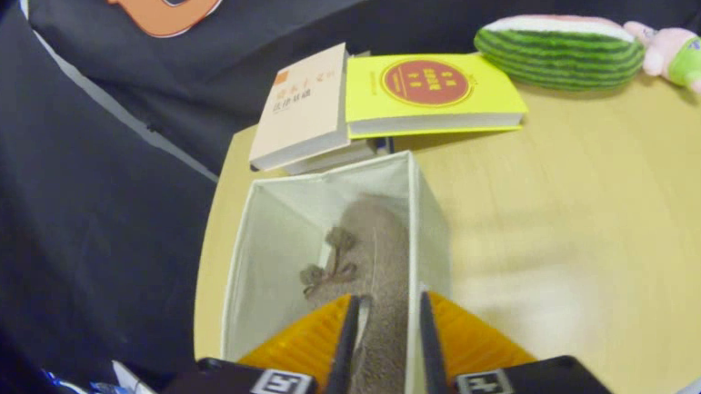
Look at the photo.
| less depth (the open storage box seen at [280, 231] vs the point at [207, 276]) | the open storage box seen at [280, 231] |
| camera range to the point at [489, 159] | 395 mm |
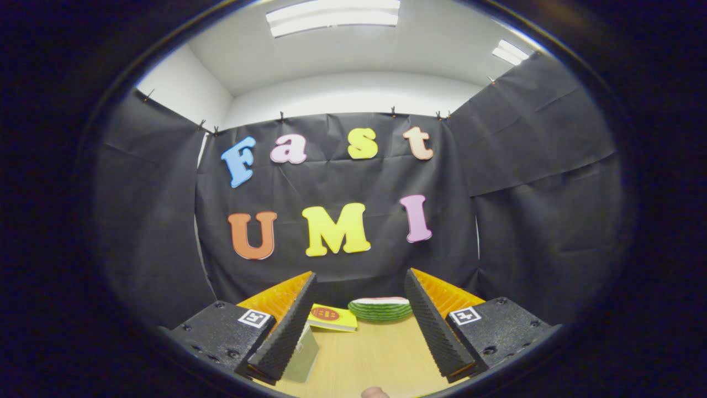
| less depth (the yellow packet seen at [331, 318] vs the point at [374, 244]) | the yellow packet seen at [331, 318] |
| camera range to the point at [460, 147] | 1153 mm |
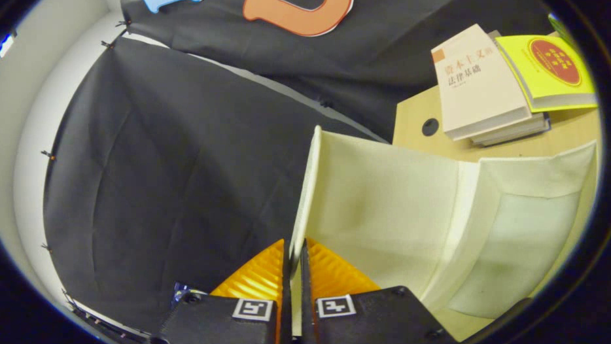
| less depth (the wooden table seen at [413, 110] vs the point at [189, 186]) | the wooden table seen at [413, 110] |
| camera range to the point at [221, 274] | 802 mm |
